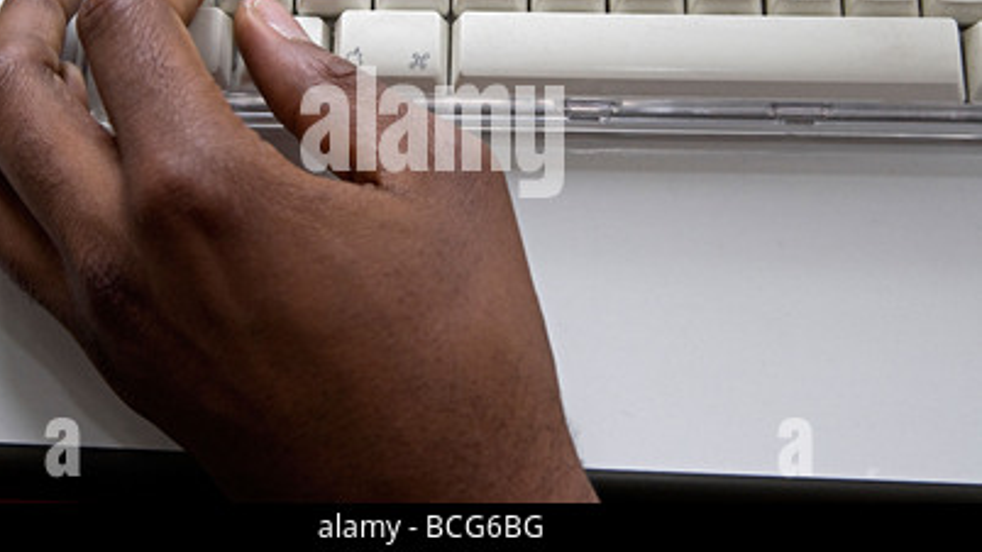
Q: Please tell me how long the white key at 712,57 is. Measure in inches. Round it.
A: About 5 inches
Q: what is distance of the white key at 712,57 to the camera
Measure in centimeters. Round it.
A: About 40 centimeters
